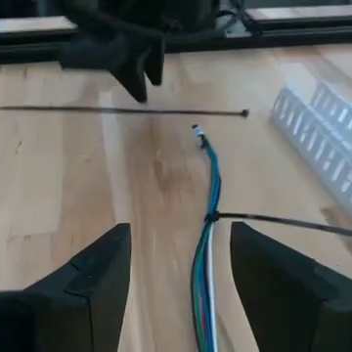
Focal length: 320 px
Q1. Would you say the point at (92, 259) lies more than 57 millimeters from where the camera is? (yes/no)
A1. yes

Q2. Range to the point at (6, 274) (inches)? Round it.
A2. 9 inches

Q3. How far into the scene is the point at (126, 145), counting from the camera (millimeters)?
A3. 333 millimeters

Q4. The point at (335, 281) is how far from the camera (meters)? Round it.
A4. 0.07 meters

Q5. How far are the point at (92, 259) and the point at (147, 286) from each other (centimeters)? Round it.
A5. 16 centimeters

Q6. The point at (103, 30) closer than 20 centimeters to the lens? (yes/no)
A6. no

